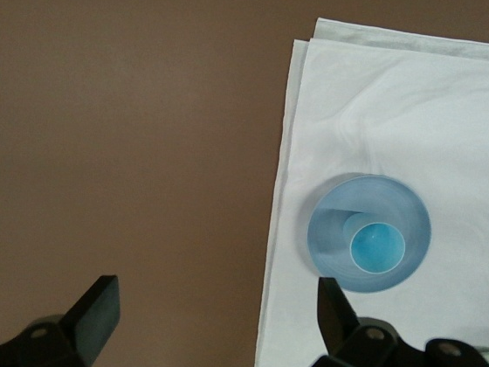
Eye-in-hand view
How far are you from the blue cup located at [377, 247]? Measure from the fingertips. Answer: ~42.6 cm.
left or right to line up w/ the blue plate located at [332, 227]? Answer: Right.
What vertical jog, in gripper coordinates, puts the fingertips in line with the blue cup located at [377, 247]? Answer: 9.1 cm down.
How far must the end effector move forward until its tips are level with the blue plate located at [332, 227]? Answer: ~38.7 cm.
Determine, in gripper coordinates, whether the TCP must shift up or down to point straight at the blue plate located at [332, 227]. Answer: Down.
